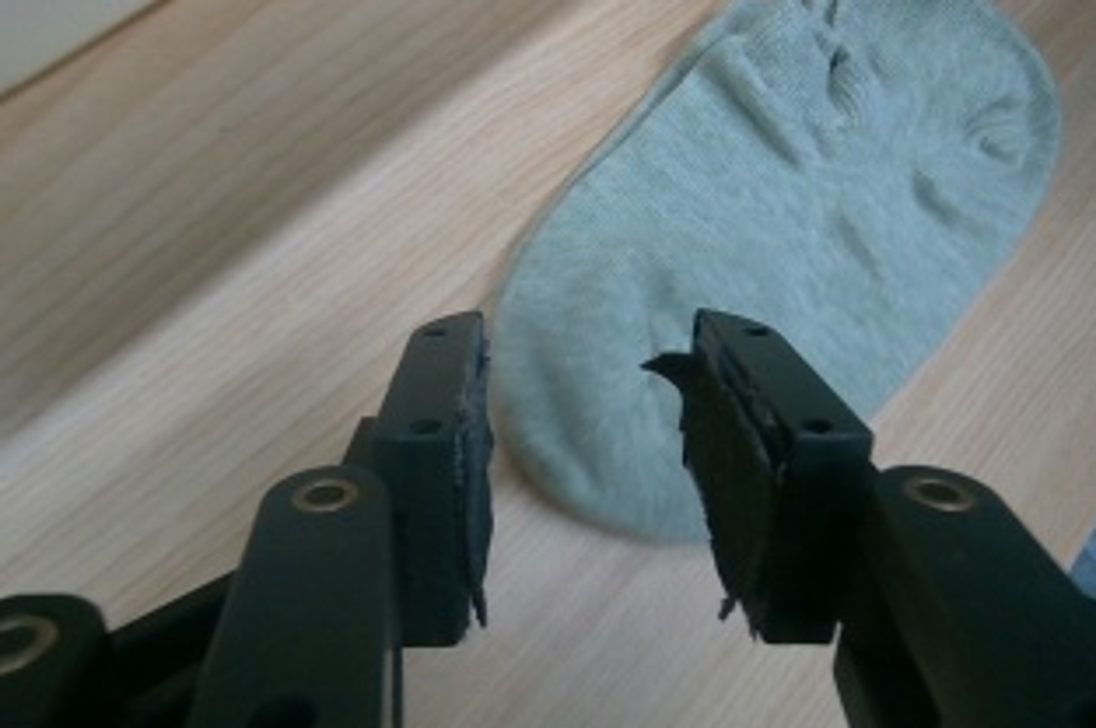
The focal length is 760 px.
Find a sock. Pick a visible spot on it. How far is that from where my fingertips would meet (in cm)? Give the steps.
Where the fingertips would meet: pixel (569, 355), depth ~ 10.8 cm
Sock: pixel (807, 197), depth ~ 17.2 cm
Ahead = object depth - fingertip depth = 17.2 - 10.8 = 6.4 cm
Right of the fingertips ~ 5.7 cm
Down from the fingertips ~ -3.9 cm
Straight-line distance = sqrt(ahead**2 + right**2 + down**2) = sqrt(6.4**2 + 5.7**2 + (-3.9)**2) = 9.4 cm
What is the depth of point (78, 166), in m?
0.125
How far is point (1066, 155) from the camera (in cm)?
20.1
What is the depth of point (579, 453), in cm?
14.5
